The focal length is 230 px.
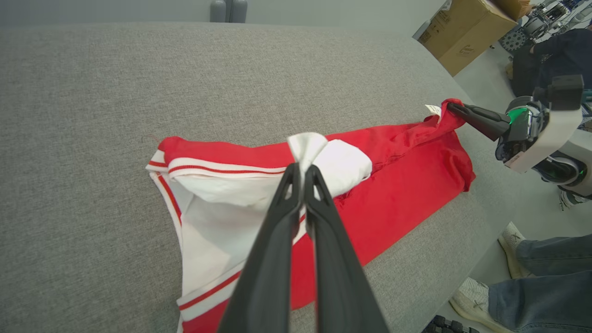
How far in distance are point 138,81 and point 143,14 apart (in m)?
0.34

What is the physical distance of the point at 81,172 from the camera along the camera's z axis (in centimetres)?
16.4

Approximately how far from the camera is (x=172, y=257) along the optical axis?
0.17 meters

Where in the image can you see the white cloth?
(305,145)

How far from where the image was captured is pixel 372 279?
219mm

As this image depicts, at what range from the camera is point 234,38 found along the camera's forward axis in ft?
0.96

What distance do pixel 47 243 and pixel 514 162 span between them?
1.420ft

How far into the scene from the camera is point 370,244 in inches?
8.77

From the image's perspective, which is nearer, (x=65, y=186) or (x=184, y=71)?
(x=65, y=186)

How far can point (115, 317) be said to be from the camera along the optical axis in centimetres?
13.9

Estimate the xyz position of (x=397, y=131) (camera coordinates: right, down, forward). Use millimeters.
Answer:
(137, -37, 299)

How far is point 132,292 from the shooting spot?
14.8cm

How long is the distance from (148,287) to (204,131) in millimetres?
133

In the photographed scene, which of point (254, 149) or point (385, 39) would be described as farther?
point (385, 39)

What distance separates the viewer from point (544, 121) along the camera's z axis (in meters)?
0.24

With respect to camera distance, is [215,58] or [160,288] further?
[215,58]

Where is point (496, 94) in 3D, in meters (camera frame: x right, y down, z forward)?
(1.302, -0.425, 1.403)

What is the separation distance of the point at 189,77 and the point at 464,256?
0.40m
